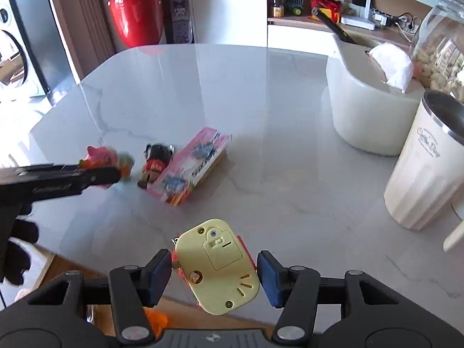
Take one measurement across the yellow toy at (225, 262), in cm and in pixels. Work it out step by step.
True span ≈ 3.4 cm
Opposite edges: (187, 282), (247, 251)
Span in pixels = sqrt((247 - 187)^2 + (282 - 251)^2) = 68 px
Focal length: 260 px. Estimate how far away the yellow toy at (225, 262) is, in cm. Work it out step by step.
Distance from the camera = focal length * true span / span in pixels = 260 * 3.4 / 68 = 13.0 cm
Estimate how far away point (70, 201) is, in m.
0.315
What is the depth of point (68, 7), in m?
0.998
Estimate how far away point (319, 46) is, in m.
1.251
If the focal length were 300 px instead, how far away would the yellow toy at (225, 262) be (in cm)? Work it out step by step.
Distance from the camera = focal length * true span / span in pixels = 300 * 3.4 / 68 = 15.0 cm
